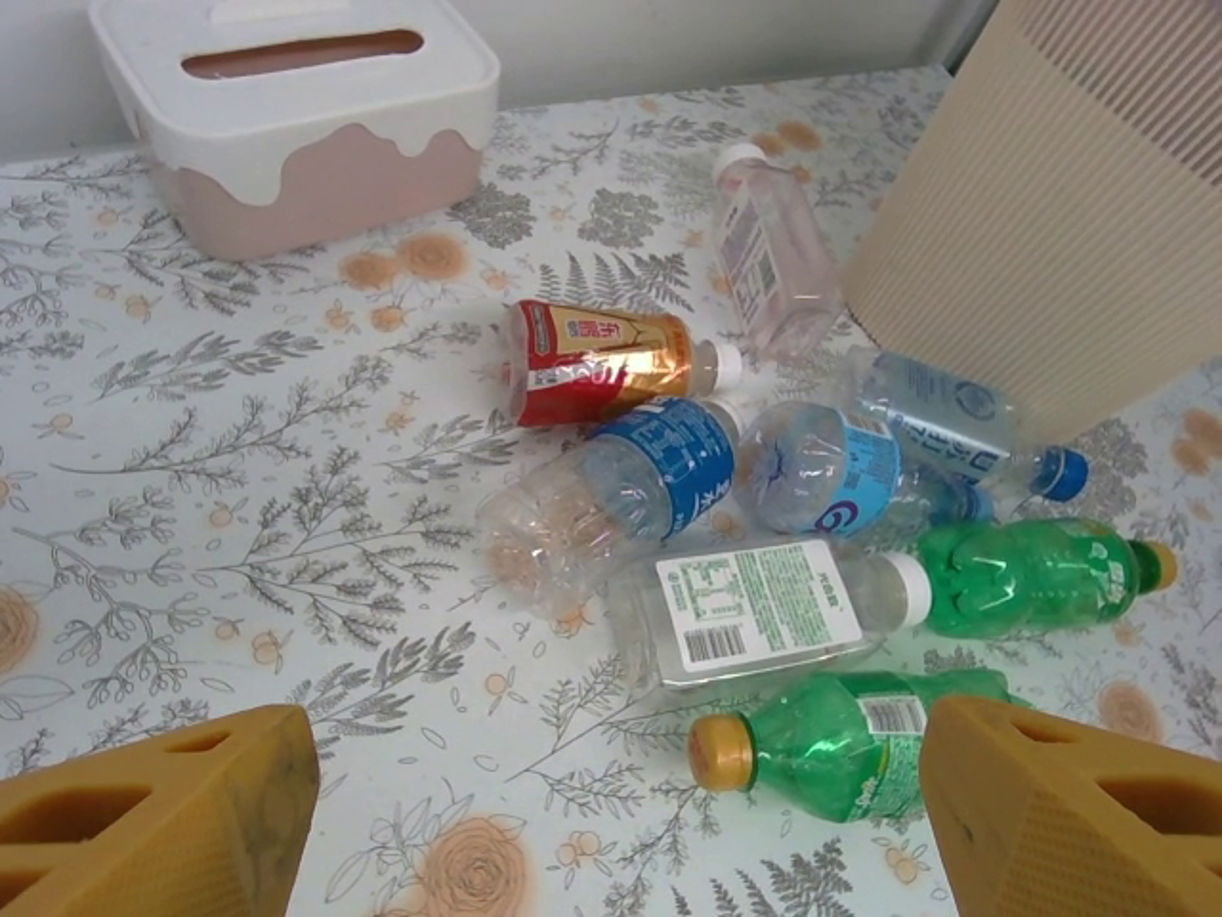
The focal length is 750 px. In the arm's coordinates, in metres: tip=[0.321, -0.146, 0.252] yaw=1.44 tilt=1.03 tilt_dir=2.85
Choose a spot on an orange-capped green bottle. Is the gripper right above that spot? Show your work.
Orange-capped green bottle: pixel (841, 736)
Going straight down, the gripper lands at: (464, 874)
Gap right in the picture ≈ 0.144 m
Gap up in the picture ≈ 0.047 m
Picture right, in the arm's axes = (cos(yaw), sin(yaw)) = (cos(1.44), sin(1.44)) = (0.130, 0.991)
Picture up, in the arm's axes = (-sin(yaw), cos(yaw)) = (-0.991, 0.130)
Move = gap right * picture right + gap up * picture up = 0.144 * (0.130, 0.991) + 0.047 * (-0.991, 0.130) = (-0.028, 0.149) m
Goal = tip + move = (0.321, -0.146) + (-0.028, 0.149) = (0.293, 0.003) m
Length of the move = sqrt((-0.028)^2 + 0.149^2) = 0.152 m
Lined up (within 0.02 m)? 0.152 >= 0.02, so no
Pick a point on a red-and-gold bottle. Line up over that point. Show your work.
Red-and-gold bottle: pixel (596, 360)
Going straight down, the gripper lands at: (464, 874)
Gap right in the picture ≈ 0.041 m
Gap up in the picture ≈ 0.225 m
Picture right, in the arm's axes = (cos(yaw), sin(yaw)) = (cos(1.44), sin(1.44)) = (0.130, 0.991)
Picture up, in the arm's axes = (-sin(yaw), cos(yaw)) = (-0.991, 0.130)
Move = gap right * picture right + gap up * picture up = 0.041 * (0.130, 0.991) + 0.225 * (-0.991, 0.130) = (-0.218, 0.070) m
Goal = tip + move = (0.321, -0.146) + (-0.218, 0.070) = (0.103, -0.076) m
Length of the move = sqrt((-0.218)^2 + 0.070^2) = 0.229 m
Lined up to begin with (within 0.02 m)? 0.229 >= 0.02, so no
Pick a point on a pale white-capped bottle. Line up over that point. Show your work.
Pale white-capped bottle: pixel (770, 249)
Going straight down, the gripper lands at: (464, 874)
Gap right in the picture ≈ 0.148 m
Gap up in the picture ≈ 0.331 m
Picture right, in the arm's axes = (cos(yaw), sin(yaw)) = (cos(1.44), sin(1.44)) = (0.130, 0.991)
Picture up, in the arm's axes = (-sin(yaw), cos(yaw)) = (-0.991, 0.130)
Move = gap right * picture right + gap up * picture up = 0.148 * (0.130, 0.991) + 0.331 * (-0.991, 0.130) = (-0.309, 0.190) m
Goal = tip + move = (0.321, -0.146) + (-0.309, 0.190) = (0.012, 0.044) m
Length of the move = sqrt((-0.309)^2 + 0.190^2) = 0.363 m
Lined up to begin with (within 0.02 m)? 0.363 >= 0.02, so no
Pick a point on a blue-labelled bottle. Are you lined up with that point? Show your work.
Blue-labelled bottle: pixel (659, 474)
Going straight down, the gripper lands at: (464, 874)
Gap right in the picture ≈ 0.070 m
Gap up in the picture ≈ 0.159 m
Picture right, in the arm's axes = (cos(yaw), sin(yaw)) = (cos(1.44), sin(1.44)) = (0.130, 0.991)
Picture up, in the arm's axes = (-sin(yaw), cos(yaw)) = (-0.991, 0.130)
Move = gap right * picture right + gap up * picture up = 0.070 * (0.130, 0.991) + 0.159 * (-0.991, 0.130) = (-0.148, 0.090) m
Goal = tip + move = (0.321, -0.146) + (-0.148, 0.090) = (0.173, -0.056) m
Length of the move = sqrt((-0.148)^2 + 0.090^2) = 0.173 m
Lined up (within 0.02 m)? 0.173 >= 0.02, so no
